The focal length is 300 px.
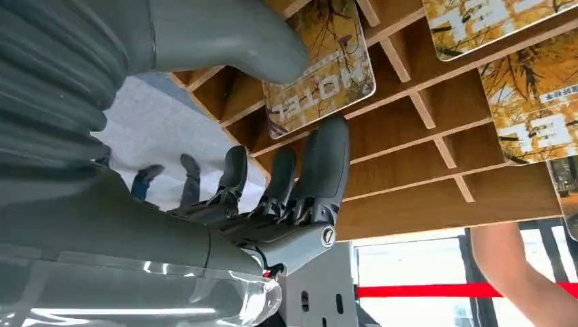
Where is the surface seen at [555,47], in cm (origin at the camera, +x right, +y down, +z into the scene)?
(9.0, -4.0, 9.9)

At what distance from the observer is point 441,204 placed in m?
0.159

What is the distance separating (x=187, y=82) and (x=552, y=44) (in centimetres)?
14.0

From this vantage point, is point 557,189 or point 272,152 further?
point 272,152

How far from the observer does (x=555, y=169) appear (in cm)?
12.4

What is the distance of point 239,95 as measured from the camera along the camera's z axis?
154mm

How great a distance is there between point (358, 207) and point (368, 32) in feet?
0.383

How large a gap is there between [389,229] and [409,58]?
3.89 inches

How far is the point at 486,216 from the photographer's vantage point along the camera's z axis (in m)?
0.143

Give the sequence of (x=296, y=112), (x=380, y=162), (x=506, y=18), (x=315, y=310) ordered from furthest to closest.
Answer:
(x=315, y=310) → (x=380, y=162) → (x=296, y=112) → (x=506, y=18)

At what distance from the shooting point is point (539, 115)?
100 mm

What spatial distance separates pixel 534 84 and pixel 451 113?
0.028 m

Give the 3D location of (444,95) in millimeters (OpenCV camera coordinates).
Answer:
(67, -31, 127)

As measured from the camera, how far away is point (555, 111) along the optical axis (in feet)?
0.319

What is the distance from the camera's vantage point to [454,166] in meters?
0.135

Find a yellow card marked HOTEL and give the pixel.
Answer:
(328, 82)

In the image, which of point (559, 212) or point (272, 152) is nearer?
point (559, 212)

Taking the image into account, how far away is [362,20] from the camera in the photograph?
10.8cm
